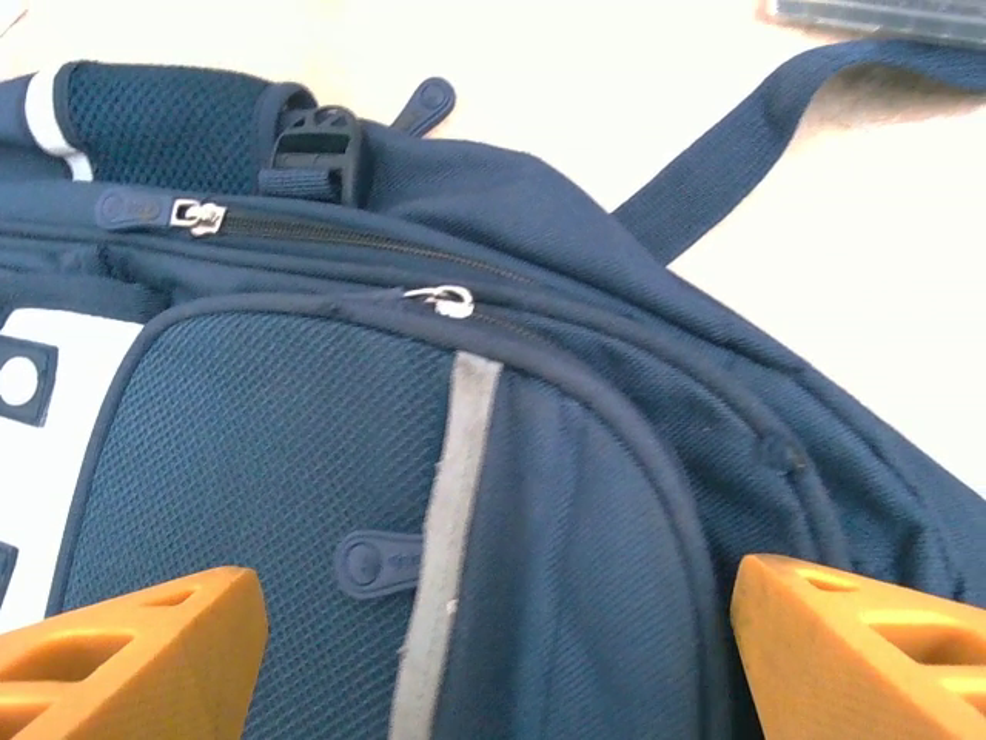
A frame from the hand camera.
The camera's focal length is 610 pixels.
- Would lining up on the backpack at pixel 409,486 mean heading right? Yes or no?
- No.
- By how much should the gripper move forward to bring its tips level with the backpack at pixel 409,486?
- 0.025 m forward.
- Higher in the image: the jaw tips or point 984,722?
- The jaw tips.
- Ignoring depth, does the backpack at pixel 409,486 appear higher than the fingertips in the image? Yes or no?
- Yes.
